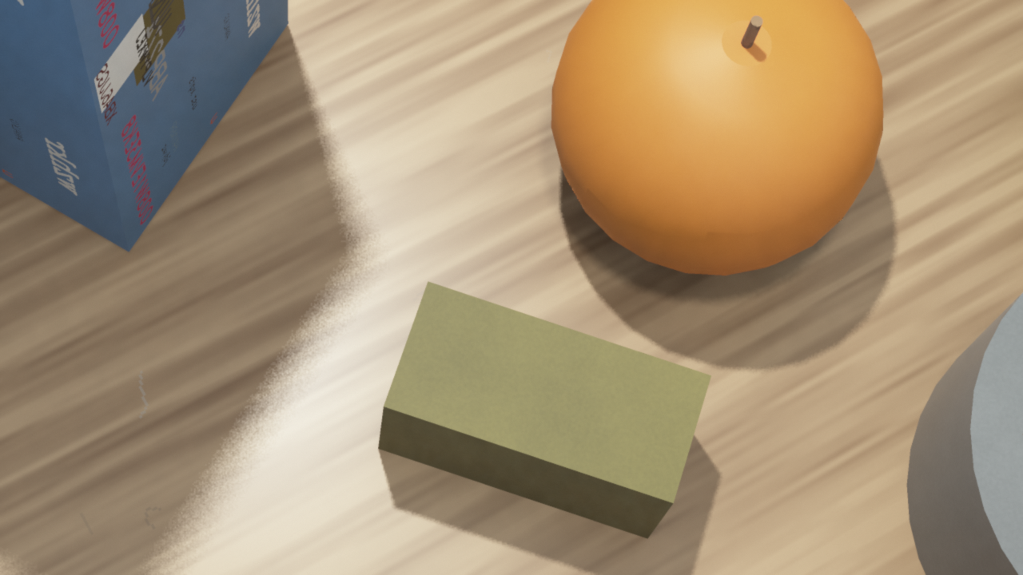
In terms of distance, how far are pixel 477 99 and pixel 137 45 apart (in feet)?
0.373

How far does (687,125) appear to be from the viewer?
427 millimetres

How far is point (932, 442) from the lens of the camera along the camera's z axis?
455 mm

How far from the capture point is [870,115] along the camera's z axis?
44.2 cm

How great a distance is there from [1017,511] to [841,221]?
0.096 meters

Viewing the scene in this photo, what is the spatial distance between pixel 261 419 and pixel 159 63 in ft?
0.289

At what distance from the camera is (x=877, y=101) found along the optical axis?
17.54 inches

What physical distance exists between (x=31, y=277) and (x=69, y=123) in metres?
0.066

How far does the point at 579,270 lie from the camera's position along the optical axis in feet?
1.578

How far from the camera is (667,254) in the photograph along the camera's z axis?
448mm

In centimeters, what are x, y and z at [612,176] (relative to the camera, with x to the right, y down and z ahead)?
(2.1, -2.3, 43.8)

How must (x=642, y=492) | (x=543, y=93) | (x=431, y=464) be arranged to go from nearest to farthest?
(x=642, y=492) < (x=431, y=464) < (x=543, y=93)

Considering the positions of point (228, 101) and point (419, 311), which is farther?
point (228, 101)

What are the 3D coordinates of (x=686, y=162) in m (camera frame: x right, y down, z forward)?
(0.036, -0.026, 0.428)

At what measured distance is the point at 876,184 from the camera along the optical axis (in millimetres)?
495

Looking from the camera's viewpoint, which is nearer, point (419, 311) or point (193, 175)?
point (419, 311)

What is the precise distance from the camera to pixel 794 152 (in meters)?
0.429

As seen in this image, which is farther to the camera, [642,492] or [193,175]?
[193,175]

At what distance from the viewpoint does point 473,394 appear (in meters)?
0.433

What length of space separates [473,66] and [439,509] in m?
0.109

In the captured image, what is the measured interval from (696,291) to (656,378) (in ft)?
0.163

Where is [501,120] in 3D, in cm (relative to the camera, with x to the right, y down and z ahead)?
(-0.2, -4.0, 49.2)

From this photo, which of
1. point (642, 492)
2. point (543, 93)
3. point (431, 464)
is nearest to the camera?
point (642, 492)
